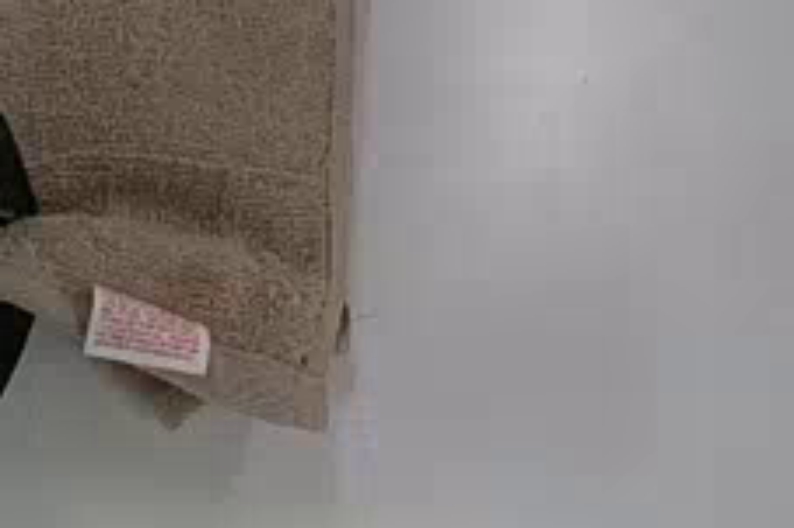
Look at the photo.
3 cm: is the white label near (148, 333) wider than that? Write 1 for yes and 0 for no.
0

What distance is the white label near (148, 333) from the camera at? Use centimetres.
About 17.7 cm.

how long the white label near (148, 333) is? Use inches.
About 1.1 in.

